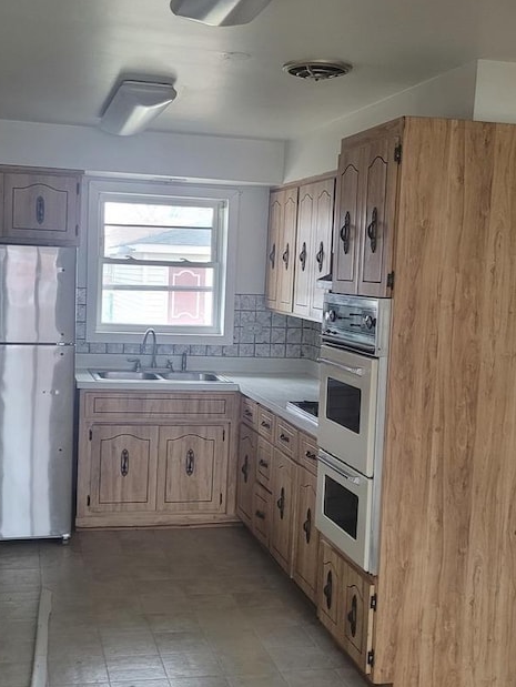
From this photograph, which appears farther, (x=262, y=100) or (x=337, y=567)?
(x=262, y=100)

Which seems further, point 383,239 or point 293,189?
point 293,189

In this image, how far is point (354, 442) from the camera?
11.0 ft

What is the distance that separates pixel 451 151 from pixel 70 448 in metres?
2.84

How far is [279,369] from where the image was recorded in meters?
6.08

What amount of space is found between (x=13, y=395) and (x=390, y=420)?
8.22 feet

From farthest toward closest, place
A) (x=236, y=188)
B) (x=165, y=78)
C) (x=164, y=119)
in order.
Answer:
(x=236, y=188) > (x=164, y=119) > (x=165, y=78)

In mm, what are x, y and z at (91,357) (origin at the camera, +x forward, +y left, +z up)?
(5742, 1072, -93)

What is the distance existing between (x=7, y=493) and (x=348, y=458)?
7.62 ft

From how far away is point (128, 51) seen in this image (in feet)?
11.1

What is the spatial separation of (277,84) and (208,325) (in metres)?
2.36

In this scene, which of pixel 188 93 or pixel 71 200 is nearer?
pixel 188 93

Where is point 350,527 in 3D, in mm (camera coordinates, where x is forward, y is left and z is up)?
(3456, -356, -712)

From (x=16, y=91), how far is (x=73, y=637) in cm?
252

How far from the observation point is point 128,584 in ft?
14.5

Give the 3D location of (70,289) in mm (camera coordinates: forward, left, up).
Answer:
(4963, 1043, 302)

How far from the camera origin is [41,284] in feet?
16.1

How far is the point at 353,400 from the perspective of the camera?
339cm

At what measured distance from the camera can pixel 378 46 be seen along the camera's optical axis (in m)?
3.16

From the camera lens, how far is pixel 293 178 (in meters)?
5.47

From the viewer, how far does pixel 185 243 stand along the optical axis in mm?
5968

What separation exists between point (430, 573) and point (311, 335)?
2977mm

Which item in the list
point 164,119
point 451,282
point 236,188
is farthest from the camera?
point 236,188
